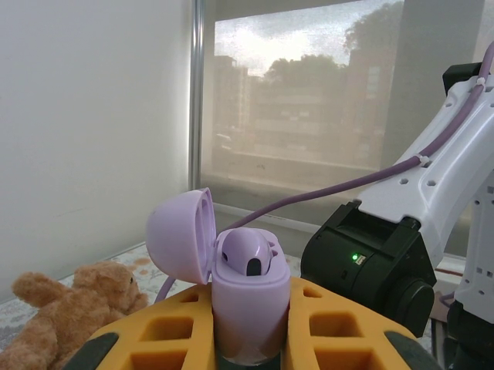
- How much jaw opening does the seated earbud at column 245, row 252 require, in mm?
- 13 mm
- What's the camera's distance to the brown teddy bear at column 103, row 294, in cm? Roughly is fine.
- 50 cm
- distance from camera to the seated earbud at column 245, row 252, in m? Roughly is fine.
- 0.08 m
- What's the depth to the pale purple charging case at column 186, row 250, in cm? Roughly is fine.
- 8 cm
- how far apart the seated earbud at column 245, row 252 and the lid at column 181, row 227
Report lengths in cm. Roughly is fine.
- 2 cm
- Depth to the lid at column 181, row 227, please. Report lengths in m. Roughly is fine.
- 0.08 m
